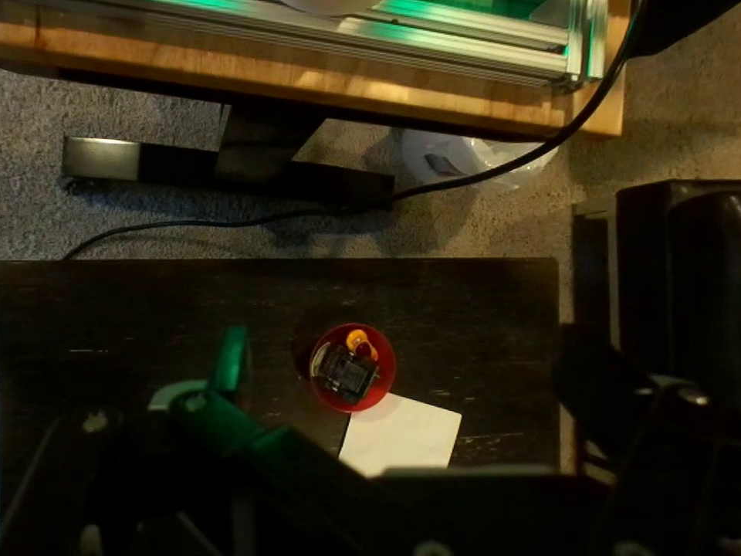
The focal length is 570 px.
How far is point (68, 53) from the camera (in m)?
0.43
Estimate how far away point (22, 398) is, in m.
0.73
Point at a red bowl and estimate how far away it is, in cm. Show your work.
Location: (384, 378)
Edge pixels: (317, 395), (385, 337)
Size in the image = √((385 − 317)² + (395 − 337)²) = 89 px
Real size ≈ 12.3 cm
Depth = focal length × real size ÷ size in the image = 570 × 12.3 ÷ 89 = 78.8 cm
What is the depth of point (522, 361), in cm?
84.4
